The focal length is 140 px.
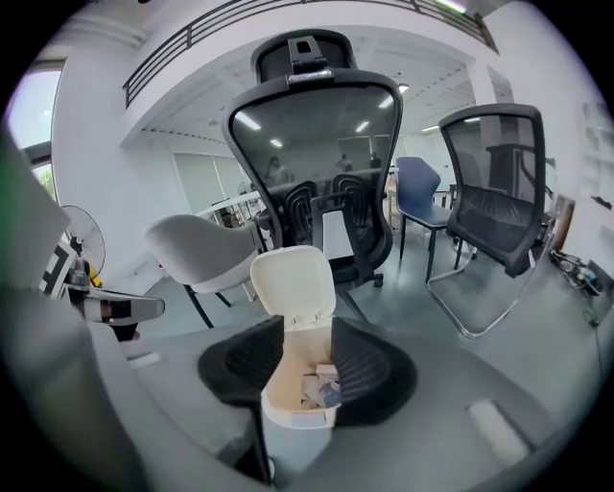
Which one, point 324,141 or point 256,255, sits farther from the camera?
point 256,255

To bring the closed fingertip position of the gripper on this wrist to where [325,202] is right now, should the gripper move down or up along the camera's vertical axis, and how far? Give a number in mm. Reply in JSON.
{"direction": "up", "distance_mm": 174}

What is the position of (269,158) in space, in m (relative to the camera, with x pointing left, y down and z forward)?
(0.114, -0.249, 0.370)

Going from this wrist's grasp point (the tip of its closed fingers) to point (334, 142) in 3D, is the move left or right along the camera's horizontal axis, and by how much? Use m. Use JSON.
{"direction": "right", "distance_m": 0.078}

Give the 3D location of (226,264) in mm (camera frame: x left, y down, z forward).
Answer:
(308, 73, 499)

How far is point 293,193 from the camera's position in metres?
0.456

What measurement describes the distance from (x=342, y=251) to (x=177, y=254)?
1.785 ft

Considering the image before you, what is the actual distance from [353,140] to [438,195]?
185.1 centimetres

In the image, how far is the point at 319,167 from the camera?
1.334 feet

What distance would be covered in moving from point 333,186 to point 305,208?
0.119m

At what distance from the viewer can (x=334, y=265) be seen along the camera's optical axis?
20.86 inches

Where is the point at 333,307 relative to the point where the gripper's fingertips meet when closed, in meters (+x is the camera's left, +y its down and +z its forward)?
(-0.071, 0.110, 0.256)

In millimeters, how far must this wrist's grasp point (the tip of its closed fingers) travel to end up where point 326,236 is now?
366

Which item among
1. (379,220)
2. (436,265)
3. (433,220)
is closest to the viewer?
(379,220)

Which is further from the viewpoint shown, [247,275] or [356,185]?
[247,275]

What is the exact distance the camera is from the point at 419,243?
1301mm

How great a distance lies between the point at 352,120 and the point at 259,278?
470 mm

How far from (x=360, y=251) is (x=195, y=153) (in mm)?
4604

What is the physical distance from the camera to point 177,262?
1.271 feet

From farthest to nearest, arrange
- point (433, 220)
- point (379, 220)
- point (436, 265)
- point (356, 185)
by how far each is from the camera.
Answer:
point (436, 265) > point (433, 220) > point (379, 220) > point (356, 185)

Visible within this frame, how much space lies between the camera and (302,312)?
38.8cm

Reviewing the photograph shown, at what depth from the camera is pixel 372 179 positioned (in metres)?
0.435

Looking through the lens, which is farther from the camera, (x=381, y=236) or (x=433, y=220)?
(x=433, y=220)

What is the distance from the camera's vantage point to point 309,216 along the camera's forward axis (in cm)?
50.1

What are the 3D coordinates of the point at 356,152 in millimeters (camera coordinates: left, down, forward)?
(-140, -275, 375)

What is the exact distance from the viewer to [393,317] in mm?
707

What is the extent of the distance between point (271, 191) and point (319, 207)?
0.168m
